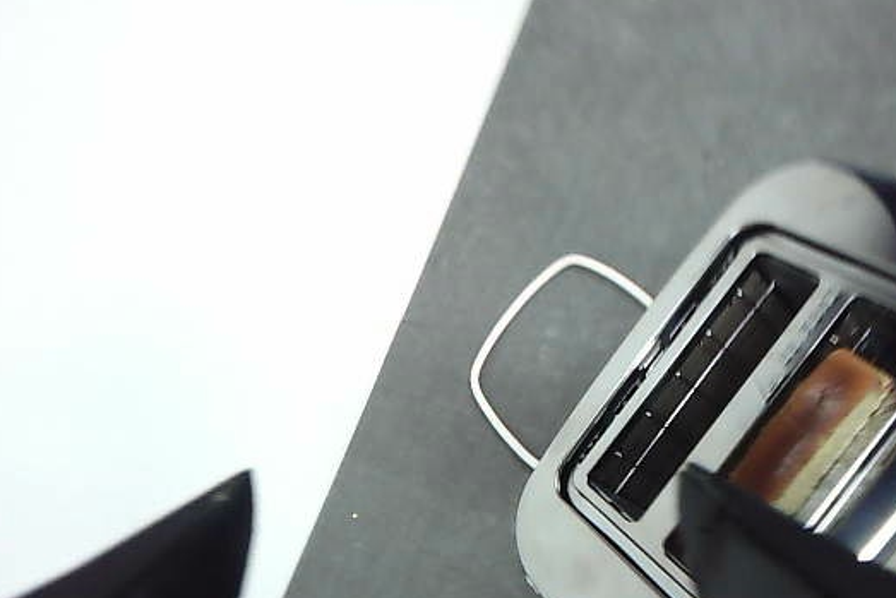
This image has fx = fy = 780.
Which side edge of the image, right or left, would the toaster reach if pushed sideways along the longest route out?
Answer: left
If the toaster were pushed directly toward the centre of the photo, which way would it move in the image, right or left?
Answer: left
